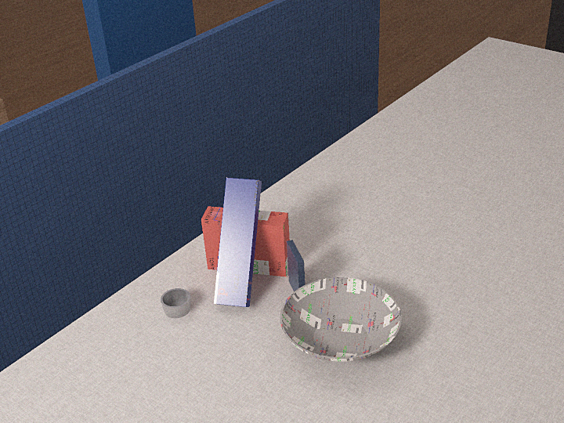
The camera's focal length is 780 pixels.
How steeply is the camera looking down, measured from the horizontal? 34 deg
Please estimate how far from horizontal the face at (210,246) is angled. 90 deg
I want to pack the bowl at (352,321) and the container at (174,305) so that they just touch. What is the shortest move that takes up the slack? 13.4 cm
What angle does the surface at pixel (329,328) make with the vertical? 90 deg
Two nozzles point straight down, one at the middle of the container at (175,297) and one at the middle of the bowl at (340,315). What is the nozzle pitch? 22.8 cm
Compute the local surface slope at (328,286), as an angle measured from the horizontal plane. 54 deg
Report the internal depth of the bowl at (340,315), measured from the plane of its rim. 3.6 cm
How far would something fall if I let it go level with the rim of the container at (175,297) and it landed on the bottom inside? 1.9 cm
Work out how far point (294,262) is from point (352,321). 10.8 cm
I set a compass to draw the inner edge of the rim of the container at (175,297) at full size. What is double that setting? 3.5 cm
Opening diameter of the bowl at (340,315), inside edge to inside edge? 14.6 cm
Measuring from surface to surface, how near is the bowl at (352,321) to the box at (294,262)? 1.2 cm
